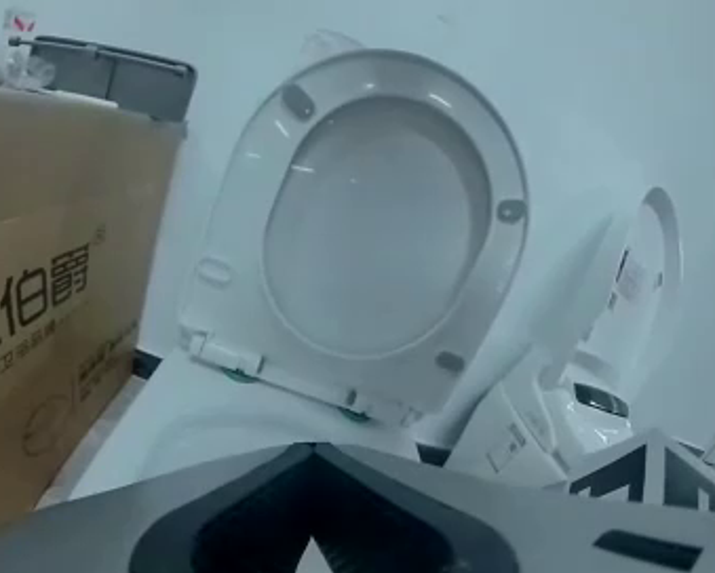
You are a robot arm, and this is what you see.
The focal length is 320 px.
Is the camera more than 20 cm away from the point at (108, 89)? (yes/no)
Yes.
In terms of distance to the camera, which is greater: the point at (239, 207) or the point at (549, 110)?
The point at (549, 110).
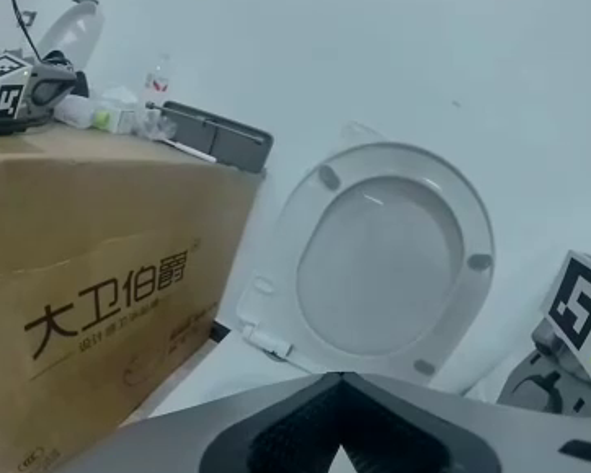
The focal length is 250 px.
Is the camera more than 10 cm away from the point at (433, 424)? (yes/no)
No.
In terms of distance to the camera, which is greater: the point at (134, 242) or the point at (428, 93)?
The point at (428, 93).
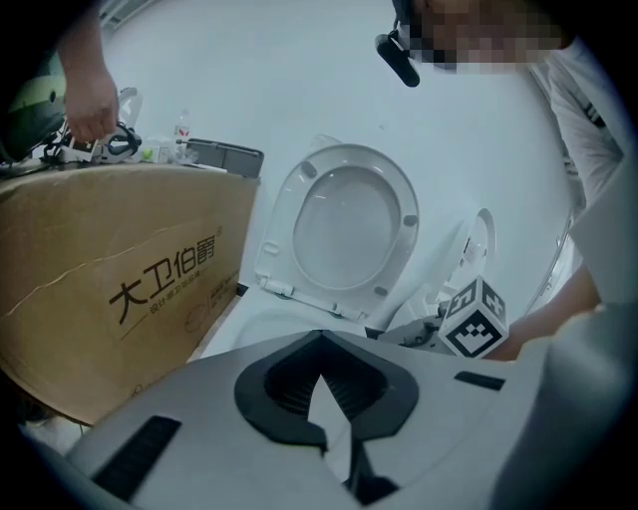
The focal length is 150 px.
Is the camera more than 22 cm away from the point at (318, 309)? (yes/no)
Yes.
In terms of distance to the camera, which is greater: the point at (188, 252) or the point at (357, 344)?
The point at (188, 252).
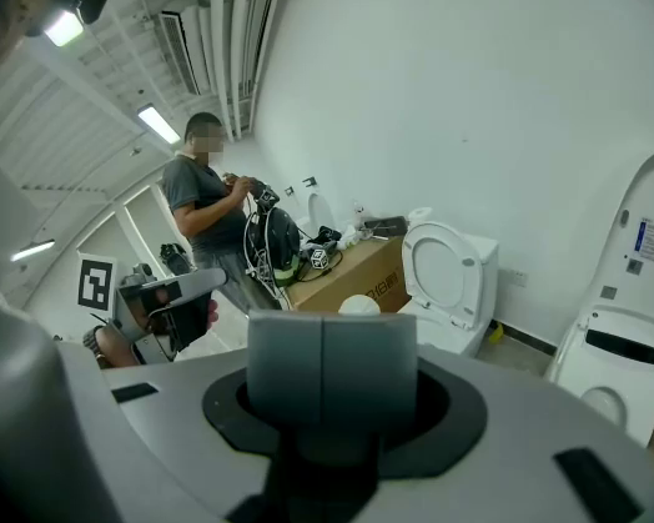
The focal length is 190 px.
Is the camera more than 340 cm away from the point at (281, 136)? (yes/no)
No.
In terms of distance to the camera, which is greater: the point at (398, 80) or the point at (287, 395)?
The point at (398, 80).
